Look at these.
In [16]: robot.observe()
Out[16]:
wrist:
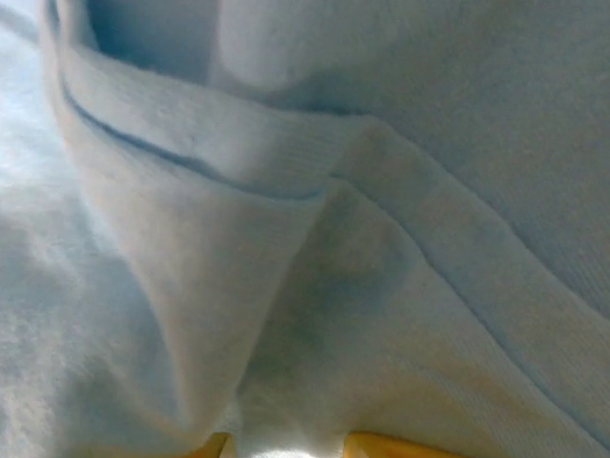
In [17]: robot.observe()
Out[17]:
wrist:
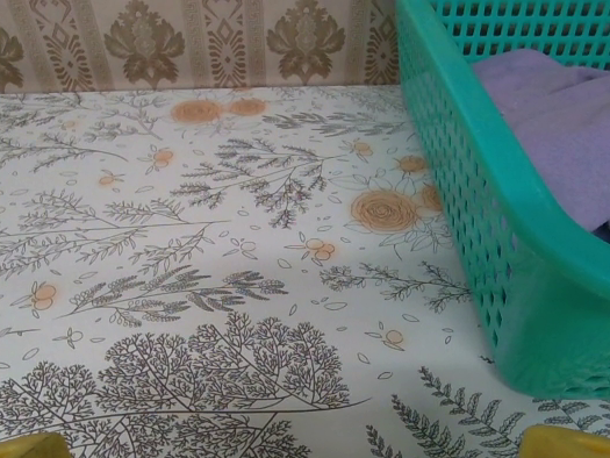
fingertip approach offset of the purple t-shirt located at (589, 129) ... 12.0 centimetres.
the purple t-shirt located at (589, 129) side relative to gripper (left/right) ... Right.
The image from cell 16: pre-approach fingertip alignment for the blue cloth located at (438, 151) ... 2.0 centimetres right, then 6.1 centimetres up.
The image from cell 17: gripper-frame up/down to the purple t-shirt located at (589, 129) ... 4.9 centimetres up.
